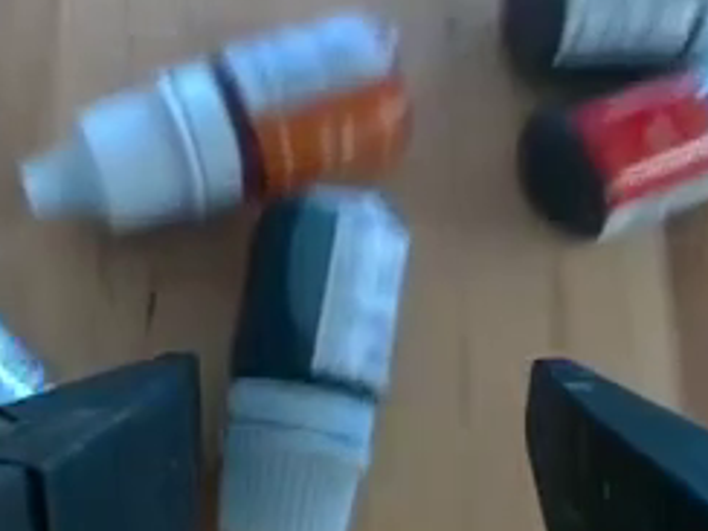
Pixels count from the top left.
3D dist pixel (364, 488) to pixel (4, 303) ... 5.1 centimetres
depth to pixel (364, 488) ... 12.2 centimetres
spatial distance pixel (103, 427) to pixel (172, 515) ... 1.7 centimetres
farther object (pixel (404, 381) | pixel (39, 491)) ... Pixel (404, 381)
